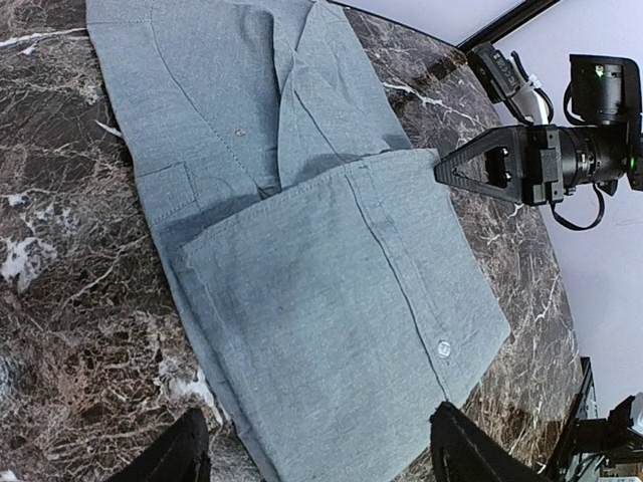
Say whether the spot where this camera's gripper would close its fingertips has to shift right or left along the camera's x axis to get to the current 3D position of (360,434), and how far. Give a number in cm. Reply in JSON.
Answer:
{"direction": "right", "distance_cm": 2.6}

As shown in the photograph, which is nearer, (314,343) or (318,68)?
(314,343)

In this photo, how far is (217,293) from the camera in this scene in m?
0.17

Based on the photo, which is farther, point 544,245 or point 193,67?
point 544,245

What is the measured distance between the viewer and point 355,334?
0.653 ft

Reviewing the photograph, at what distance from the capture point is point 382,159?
0.825 feet

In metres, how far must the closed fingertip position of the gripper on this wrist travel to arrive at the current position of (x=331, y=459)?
0.10

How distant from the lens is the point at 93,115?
6.81 inches

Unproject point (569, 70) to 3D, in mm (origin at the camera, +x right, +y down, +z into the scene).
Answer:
(499, -334, 483)

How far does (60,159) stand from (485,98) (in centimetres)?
64.2

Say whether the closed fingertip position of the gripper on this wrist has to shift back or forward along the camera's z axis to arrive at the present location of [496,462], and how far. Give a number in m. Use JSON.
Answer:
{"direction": "back", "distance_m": 0.035}

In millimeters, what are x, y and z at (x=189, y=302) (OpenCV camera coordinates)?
(-64, 31, 169)

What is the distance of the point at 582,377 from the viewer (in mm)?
508

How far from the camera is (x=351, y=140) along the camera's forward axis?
0.830ft

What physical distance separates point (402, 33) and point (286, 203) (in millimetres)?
395

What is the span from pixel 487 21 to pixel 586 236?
477 millimetres

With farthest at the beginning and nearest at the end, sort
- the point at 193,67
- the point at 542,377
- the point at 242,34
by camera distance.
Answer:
the point at 542,377 > the point at 242,34 > the point at 193,67

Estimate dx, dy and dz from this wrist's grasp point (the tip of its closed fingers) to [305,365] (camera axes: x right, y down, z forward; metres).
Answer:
(-0.006, 0.012, 0.086)

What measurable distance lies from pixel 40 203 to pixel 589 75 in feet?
1.35

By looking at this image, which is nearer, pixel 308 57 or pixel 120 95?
pixel 120 95

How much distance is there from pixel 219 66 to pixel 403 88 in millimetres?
240

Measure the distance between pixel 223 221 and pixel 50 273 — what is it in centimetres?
9.9

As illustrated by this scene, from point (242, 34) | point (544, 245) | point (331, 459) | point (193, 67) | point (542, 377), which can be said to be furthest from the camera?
point (544, 245)

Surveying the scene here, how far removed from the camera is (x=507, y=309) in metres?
0.37

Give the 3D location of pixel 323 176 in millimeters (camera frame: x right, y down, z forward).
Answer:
(6, -42, 217)

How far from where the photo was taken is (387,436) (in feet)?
0.62

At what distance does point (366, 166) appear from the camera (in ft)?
0.79
